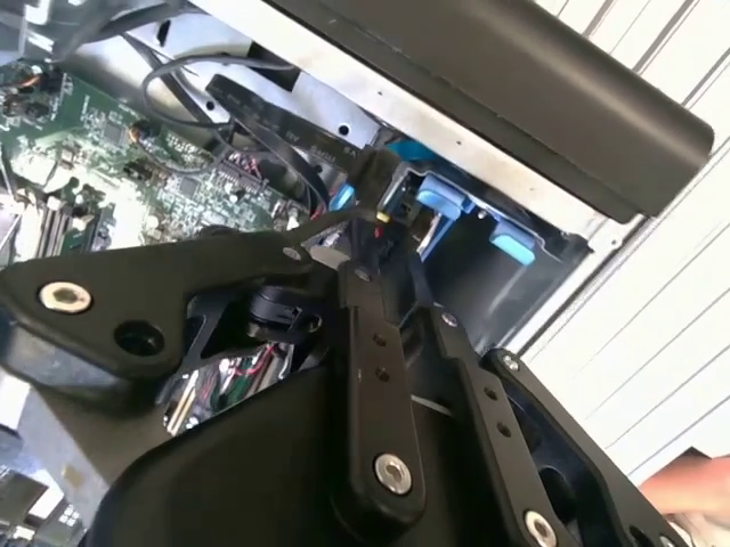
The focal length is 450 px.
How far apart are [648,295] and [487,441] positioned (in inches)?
12.53

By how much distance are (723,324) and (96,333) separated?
16.25 inches

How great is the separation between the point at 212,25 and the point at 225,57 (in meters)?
0.014

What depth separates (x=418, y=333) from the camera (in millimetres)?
120

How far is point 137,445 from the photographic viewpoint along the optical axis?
0.065m

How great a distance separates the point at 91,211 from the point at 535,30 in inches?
12.61

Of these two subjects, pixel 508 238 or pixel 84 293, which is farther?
pixel 508 238

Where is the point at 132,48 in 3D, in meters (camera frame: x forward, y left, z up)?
(0.289, 0.149, 0.144)

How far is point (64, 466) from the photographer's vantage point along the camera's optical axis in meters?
0.063

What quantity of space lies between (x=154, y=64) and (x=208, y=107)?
0.131 ft

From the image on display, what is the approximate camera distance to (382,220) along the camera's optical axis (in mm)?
164

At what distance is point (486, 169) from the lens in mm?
142

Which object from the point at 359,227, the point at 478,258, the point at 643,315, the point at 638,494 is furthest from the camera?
the point at 643,315

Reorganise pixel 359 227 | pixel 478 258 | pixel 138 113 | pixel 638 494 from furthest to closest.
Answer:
pixel 138 113
pixel 478 258
pixel 359 227
pixel 638 494

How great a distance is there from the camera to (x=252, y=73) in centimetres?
20.3

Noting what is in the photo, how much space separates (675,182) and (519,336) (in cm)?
7.2

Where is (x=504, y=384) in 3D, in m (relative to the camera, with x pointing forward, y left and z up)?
(0.110, -0.034, -0.028)

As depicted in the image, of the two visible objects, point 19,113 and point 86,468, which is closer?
point 86,468

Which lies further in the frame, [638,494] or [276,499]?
[638,494]

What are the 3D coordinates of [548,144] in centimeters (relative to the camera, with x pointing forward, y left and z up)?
(13.6, -5.6, 3.9)

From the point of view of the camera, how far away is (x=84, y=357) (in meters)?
0.063

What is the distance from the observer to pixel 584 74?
0.131m

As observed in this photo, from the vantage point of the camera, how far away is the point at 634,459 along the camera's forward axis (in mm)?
408
